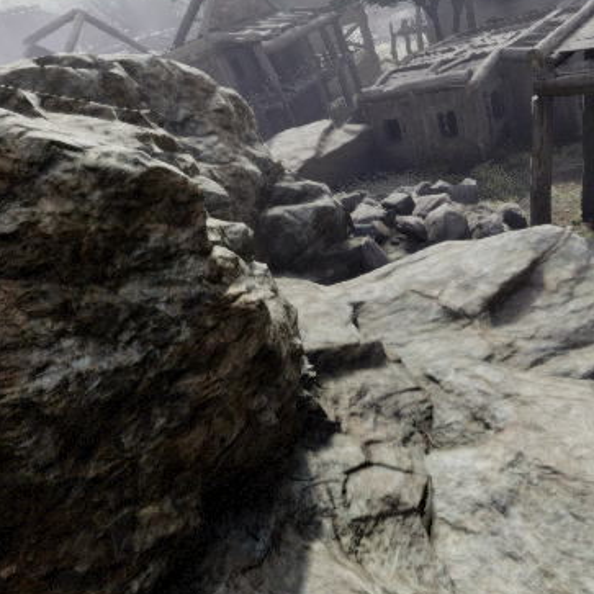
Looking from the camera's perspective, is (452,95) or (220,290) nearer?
(220,290)

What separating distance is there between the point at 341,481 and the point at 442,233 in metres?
8.06

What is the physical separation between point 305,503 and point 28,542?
2.41 metres

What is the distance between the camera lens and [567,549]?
4561mm

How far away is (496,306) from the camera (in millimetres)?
8152

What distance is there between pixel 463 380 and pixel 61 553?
15.9 feet

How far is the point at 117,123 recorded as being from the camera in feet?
19.5

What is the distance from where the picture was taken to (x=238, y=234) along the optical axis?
5.89m

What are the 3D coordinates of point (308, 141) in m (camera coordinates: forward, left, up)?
(18.77, -0.51, 5.59)

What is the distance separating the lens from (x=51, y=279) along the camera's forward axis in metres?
3.23

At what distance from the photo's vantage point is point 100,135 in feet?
17.9

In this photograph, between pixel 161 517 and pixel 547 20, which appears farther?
pixel 547 20

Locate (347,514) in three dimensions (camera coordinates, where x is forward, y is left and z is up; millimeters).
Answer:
(4870, -497, -2016)

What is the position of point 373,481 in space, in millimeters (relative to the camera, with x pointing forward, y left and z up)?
(5270, -804, -1866)

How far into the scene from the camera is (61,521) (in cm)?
323

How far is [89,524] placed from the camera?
11.0ft

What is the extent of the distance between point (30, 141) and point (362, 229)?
1019 cm

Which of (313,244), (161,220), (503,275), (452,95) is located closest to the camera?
(161,220)

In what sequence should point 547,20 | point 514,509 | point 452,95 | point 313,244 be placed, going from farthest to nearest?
1. point 547,20
2. point 452,95
3. point 313,244
4. point 514,509

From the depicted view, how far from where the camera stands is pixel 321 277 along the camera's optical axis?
36.2ft

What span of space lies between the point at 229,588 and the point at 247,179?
7528mm

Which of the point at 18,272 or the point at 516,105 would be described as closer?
the point at 18,272

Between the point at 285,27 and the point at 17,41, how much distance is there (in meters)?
50.3
